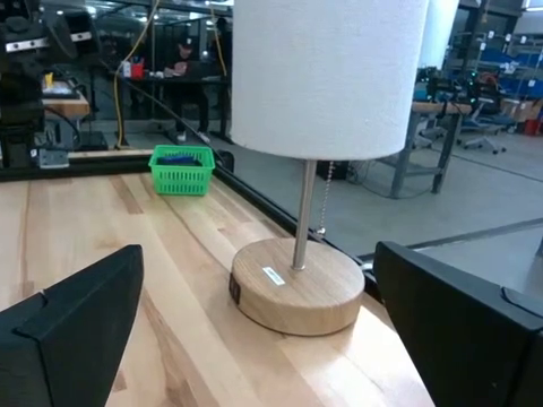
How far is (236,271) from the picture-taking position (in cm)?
37.8

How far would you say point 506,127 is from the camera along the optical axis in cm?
570.4

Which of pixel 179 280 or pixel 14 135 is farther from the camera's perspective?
pixel 14 135

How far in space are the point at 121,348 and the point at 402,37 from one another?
271 mm

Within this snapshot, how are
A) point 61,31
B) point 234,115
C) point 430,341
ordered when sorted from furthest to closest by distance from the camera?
point 61,31, point 234,115, point 430,341

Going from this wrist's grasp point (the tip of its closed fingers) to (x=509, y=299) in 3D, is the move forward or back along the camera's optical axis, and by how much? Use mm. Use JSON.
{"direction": "back", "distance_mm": 35}

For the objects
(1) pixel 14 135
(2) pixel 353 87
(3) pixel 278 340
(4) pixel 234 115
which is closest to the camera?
(2) pixel 353 87

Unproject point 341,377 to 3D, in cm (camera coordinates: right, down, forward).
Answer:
(5.6, 14.2, 30.9)

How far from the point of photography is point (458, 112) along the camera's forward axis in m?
3.279

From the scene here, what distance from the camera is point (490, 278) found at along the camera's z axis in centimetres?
228.1

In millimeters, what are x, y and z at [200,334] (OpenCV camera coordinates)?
(-65, 120, 333)

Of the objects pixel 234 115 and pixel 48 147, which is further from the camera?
pixel 48 147

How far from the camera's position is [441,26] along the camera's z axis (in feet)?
10.390

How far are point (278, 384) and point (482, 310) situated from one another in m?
0.255

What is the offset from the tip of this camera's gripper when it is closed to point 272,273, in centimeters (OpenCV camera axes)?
(0.1, 5.3, 27.1)

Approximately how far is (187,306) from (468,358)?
1.057 feet

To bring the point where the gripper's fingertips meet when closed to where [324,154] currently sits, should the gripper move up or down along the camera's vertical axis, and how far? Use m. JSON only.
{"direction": "up", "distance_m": 0.055}

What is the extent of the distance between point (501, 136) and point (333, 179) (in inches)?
145.69

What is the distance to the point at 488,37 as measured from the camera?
4.861m

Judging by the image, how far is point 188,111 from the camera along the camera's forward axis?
4.680m

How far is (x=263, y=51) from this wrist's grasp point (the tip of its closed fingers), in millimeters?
205

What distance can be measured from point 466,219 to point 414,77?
3.183 meters

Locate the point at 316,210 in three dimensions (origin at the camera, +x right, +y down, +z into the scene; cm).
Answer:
(34.2, 5.7, 297.1)

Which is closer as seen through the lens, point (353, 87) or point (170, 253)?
point (353, 87)

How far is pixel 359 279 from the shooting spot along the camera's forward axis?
38.8 centimetres

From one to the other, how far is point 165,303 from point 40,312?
0.320 meters

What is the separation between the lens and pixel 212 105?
15.746 ft
